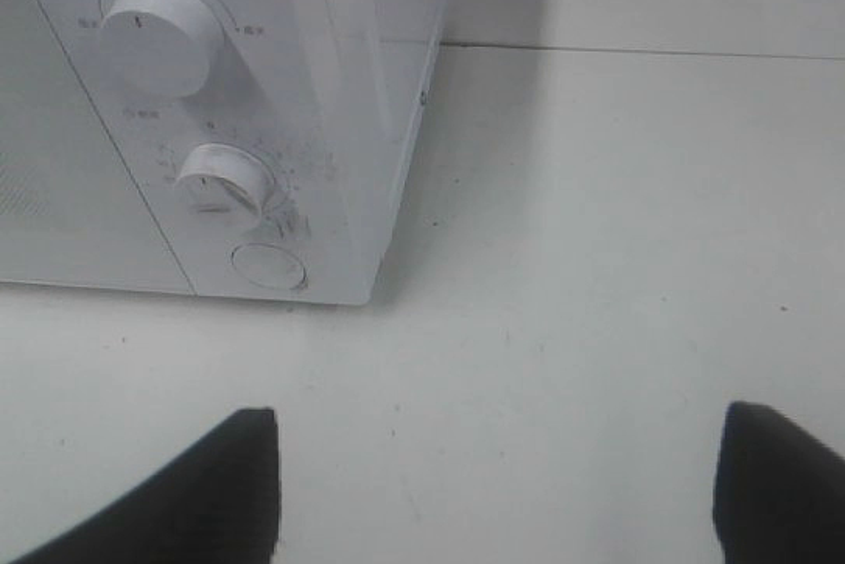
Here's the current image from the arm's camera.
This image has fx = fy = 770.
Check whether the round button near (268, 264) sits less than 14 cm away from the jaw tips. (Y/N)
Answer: N.
